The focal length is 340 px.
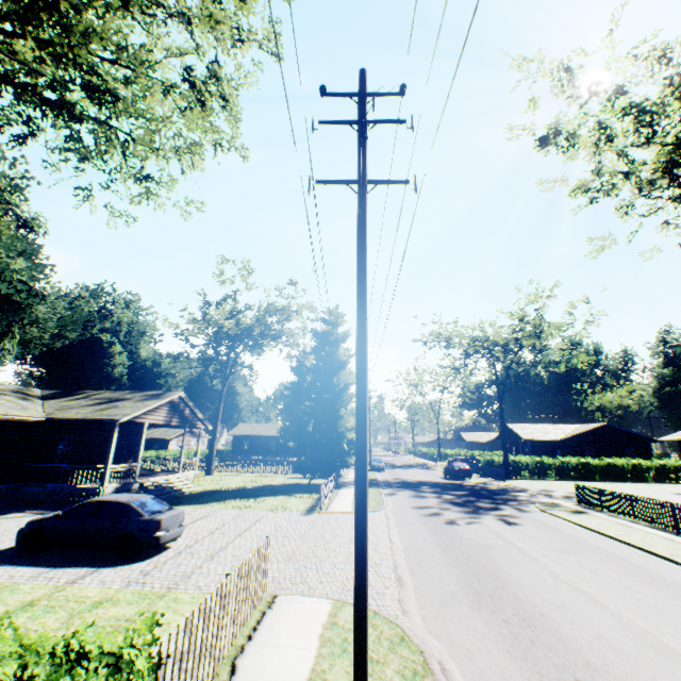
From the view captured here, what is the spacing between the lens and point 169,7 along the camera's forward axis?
32.2 ft

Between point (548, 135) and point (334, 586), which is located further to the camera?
point (548, 135)

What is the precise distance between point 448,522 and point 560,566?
5.92 metres

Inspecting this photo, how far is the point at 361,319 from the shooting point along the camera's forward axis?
6.27 meters

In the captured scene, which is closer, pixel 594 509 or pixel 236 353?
pixel 594 509

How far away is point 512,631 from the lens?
22.0ft

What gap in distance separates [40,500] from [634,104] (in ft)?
109

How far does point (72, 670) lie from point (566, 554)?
14.1 meters

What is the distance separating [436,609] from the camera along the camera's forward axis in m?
7.56

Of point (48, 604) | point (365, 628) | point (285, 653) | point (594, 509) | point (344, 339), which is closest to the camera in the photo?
point (365, 628)

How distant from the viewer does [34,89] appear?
12.8m

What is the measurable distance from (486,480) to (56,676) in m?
38.4

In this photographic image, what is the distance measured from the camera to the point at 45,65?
1016cm

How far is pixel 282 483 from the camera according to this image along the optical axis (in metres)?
29.4

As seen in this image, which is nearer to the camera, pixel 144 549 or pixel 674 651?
pixel 674 651

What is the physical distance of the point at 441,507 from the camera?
65.7 feet

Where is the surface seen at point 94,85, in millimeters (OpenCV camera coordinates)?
(-6539, -6765, 9039)

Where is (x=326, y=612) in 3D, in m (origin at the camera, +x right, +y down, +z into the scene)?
(-0.30, 5.70, 7.14)

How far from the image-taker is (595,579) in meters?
9.52

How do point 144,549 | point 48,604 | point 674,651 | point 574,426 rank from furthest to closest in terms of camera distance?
1. point 574,426
2. point 144,549
3. point 48,604
4. point 674,651

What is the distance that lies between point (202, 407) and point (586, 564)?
228ft

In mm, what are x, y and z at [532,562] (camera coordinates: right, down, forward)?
(6086, 7030, 10789)

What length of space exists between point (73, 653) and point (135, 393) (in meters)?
23.8
